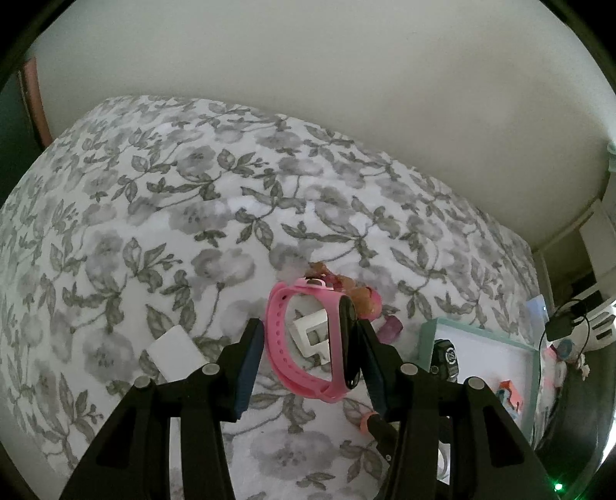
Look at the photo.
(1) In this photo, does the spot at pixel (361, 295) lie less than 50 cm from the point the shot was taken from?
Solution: Yes
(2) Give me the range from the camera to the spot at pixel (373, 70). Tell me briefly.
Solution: It's about 29.6 cm away.
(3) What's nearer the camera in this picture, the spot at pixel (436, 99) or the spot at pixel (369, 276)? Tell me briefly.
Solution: The spot at pixel (369, 276), by the look of it.
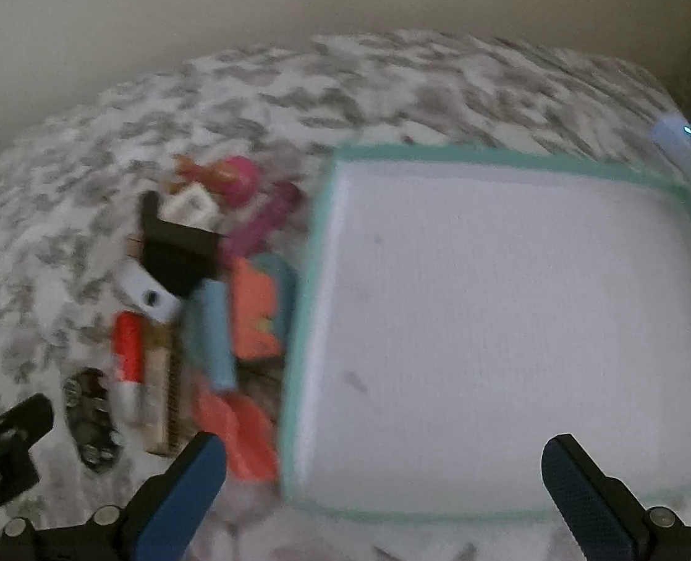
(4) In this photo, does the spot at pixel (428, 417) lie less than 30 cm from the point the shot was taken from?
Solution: Yes
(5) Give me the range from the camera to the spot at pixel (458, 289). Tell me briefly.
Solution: It's about 22.0 cm away.
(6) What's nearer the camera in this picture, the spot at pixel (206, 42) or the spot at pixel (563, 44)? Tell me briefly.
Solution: The spot at pixel (563, 44), by the look of it.
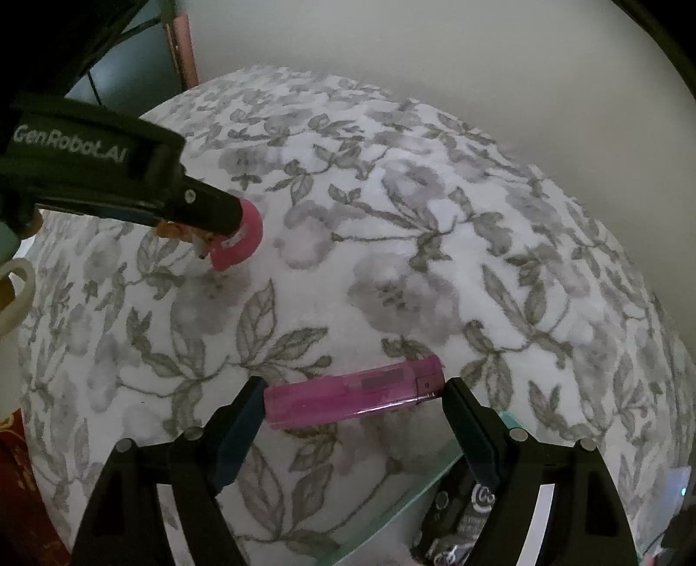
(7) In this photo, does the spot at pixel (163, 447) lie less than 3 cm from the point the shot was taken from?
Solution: No
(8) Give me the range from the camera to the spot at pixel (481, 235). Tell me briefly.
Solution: It's about 18.6 cm away.
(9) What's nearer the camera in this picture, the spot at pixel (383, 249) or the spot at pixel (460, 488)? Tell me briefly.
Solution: The spot at pixel (460, 488), by the look of it.
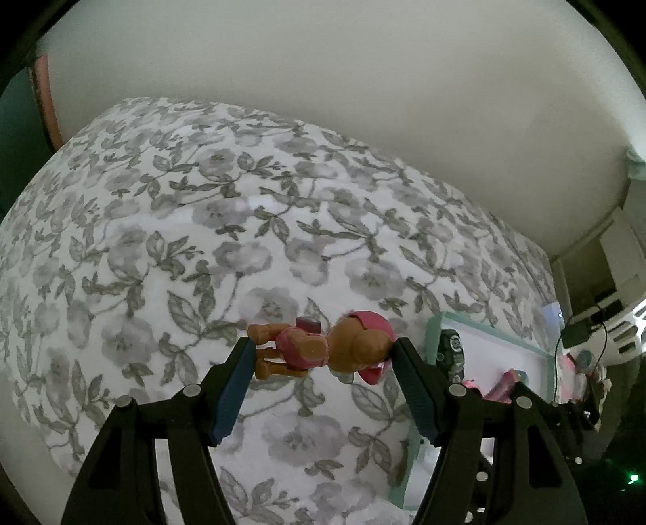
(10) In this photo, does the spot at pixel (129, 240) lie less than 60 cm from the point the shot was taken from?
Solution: Yes
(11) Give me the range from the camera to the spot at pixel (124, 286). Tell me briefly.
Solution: It's about 21.3 cm away.
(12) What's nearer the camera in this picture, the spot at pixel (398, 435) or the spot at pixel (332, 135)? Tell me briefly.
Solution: The spot at pixel (398, 435), by the look of it.
